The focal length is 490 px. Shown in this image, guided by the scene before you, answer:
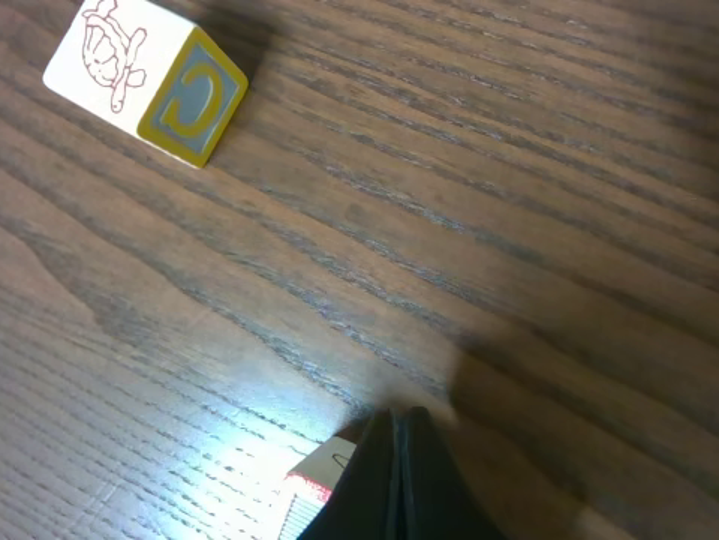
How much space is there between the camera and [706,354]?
0.11 meters

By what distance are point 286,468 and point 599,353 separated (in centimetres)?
8.5

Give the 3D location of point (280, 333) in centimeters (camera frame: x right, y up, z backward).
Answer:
(-2.1, -1.7, -13.3)

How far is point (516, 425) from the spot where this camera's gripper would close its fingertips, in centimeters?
3.8

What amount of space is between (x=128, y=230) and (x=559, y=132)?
0.12 metres

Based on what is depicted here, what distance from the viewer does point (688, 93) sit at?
0.11 metres

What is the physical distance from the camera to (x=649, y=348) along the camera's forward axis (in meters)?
0.11

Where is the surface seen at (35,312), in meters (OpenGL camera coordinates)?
(-0.097, -0.013, -0.152)

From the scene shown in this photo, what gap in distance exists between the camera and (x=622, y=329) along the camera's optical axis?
0.369 ft

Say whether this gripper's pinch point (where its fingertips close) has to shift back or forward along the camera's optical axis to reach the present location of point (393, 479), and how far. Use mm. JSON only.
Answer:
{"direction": "back", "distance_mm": 25}

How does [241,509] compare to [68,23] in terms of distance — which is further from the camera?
[68,23]

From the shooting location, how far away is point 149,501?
0.450 ft

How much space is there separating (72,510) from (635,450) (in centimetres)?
15.1

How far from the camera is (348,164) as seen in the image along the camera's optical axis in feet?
0.44

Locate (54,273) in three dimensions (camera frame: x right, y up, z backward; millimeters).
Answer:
(-91, -1, -151)

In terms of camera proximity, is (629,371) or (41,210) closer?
(629,371)

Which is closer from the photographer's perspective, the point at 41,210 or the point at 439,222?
the point at 439,222

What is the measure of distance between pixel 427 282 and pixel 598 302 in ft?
0.14

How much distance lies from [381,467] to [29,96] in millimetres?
163

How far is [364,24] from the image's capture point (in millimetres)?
136

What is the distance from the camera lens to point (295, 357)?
131 millimetres

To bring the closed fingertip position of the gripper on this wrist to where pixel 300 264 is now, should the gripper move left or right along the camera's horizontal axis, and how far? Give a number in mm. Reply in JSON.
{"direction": "left", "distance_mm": 22}

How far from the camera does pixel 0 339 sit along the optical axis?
15.4 cm

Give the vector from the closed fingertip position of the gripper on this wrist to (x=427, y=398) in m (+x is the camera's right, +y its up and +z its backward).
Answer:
(0.011, 0.002, -0.027)
